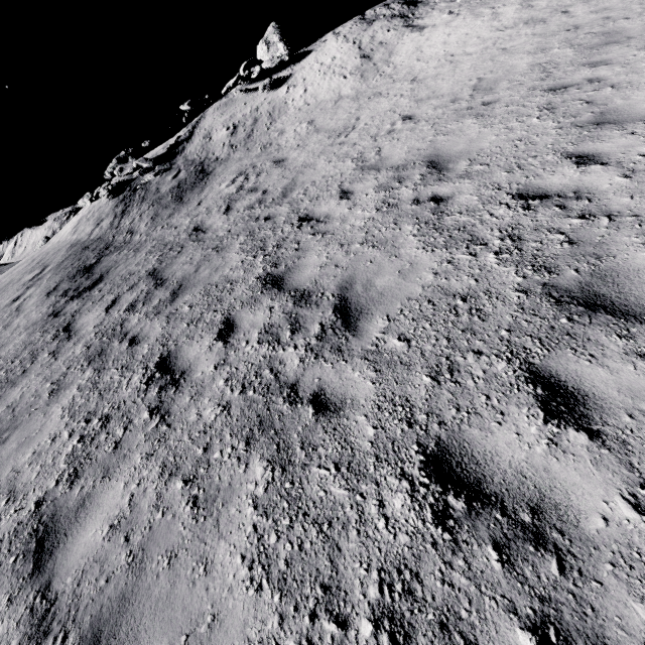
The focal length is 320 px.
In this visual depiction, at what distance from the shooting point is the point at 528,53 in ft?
28.8

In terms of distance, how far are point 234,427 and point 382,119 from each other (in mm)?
10358

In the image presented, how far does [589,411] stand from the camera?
2.39 meters

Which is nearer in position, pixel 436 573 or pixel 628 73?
pixel 436 573

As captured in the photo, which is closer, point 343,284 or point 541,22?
point 343,284

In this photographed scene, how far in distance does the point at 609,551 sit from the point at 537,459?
572mm

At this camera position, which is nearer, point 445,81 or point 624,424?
point 624,424

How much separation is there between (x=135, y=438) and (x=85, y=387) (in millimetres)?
1996

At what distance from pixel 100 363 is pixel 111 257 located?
6.41m

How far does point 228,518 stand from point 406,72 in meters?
15.6

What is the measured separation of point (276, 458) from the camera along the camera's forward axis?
3.02 meters

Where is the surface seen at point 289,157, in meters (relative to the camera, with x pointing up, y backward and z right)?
(5.70, -11.15, -1.13)

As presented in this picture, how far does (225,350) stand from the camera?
4559 mm

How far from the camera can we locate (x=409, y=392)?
9.93 ft

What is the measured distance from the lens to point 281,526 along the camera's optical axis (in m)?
2.55

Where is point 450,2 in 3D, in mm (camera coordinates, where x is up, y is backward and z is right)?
(15379, -15500, 6176)

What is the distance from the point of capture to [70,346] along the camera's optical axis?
6.45 m

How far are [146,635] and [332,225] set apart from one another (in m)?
5.95

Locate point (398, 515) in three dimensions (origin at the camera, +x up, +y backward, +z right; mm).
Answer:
(-1397, -2334, 551)

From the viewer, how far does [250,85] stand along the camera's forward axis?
19.5 meters

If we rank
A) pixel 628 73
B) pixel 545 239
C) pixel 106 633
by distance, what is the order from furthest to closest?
pixel 628 73 > pixel 545 239 > pixel 106 633

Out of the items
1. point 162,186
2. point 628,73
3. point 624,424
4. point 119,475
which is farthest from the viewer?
point 162,186

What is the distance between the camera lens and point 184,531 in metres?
2.80
